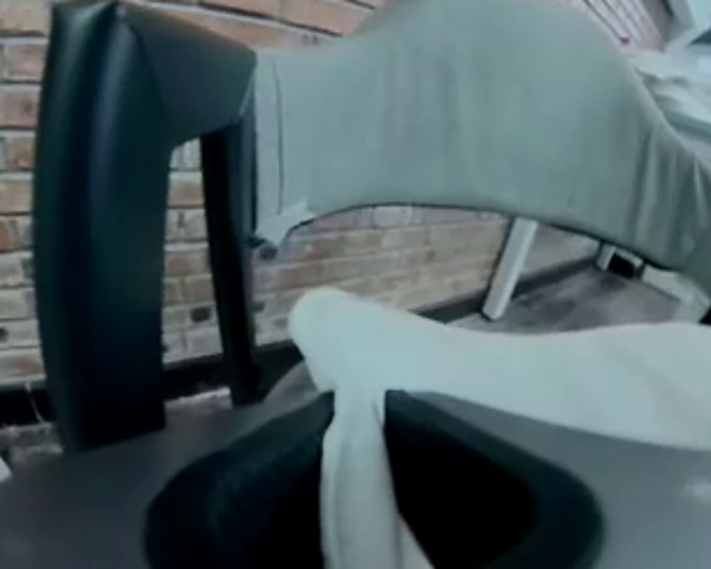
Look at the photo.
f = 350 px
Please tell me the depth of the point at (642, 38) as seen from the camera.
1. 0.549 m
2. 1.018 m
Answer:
2
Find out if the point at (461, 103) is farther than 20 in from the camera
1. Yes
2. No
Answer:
2
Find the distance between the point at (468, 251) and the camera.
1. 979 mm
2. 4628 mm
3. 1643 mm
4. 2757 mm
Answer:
1
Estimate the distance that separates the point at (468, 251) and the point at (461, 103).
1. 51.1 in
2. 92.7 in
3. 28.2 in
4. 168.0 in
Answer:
3
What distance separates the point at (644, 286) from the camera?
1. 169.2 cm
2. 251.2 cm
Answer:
1
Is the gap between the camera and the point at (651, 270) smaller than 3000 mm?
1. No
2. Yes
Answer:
2
